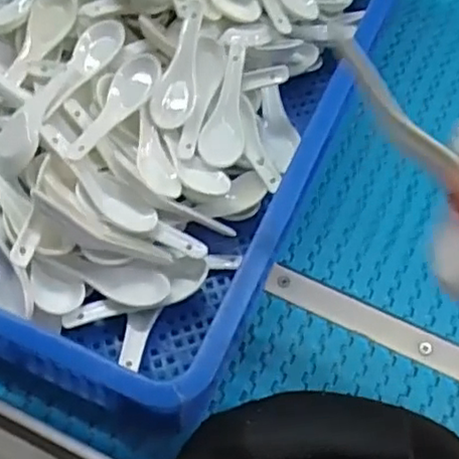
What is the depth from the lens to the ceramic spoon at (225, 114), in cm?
58.8
